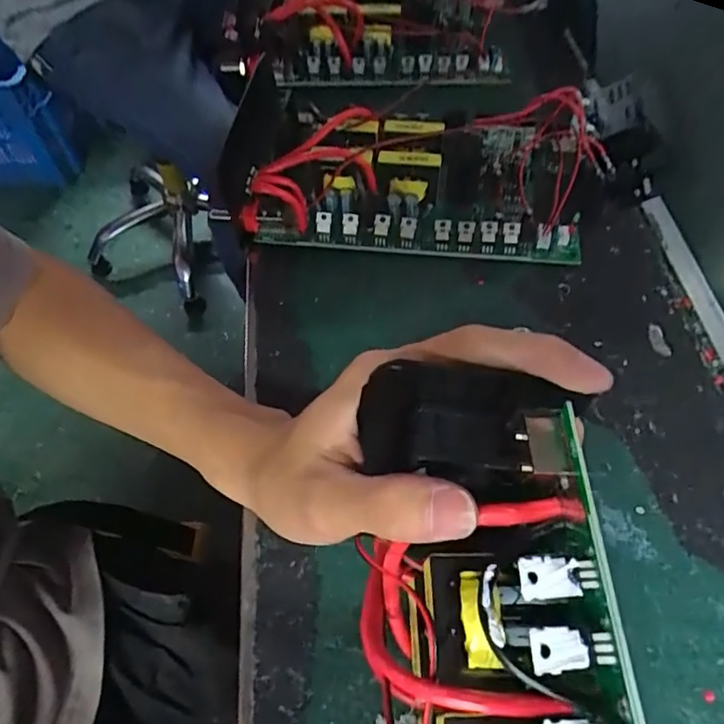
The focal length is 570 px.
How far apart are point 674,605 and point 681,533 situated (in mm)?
34

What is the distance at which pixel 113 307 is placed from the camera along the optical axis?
322mm

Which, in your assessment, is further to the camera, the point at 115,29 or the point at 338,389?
the point at 115,29

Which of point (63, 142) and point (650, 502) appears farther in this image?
point (63, 142)

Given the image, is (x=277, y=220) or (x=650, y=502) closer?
(x=650, y=502)

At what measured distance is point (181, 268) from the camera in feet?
4.261

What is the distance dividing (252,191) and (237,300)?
95.9 cm

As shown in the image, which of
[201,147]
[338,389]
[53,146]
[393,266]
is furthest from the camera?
[53,146]

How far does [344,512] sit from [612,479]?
16.9 centimetres

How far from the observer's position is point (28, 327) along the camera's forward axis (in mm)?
312

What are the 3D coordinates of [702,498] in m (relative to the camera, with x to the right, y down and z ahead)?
(0.167, 0.067, 0.280)

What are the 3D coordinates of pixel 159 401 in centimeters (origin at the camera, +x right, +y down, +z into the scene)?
(-9.5, 1.9, 26.7)

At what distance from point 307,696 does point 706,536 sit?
0.198m

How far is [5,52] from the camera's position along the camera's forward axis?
1.474 metres

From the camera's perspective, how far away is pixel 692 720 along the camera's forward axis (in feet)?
0.764

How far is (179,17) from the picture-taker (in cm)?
83.1

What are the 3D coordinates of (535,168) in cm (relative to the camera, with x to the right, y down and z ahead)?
(12.4, -13.8, 40.8)

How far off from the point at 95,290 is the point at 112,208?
1.512 m

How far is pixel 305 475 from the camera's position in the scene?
0.200 meters

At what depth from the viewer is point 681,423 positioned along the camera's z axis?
11.85 inches

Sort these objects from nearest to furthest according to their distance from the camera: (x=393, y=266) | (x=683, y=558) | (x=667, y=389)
(x=683, y=558), (x=667, y=389), (x=393, y=266)

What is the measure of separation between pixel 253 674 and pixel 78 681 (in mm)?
197

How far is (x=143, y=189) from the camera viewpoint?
1.519m
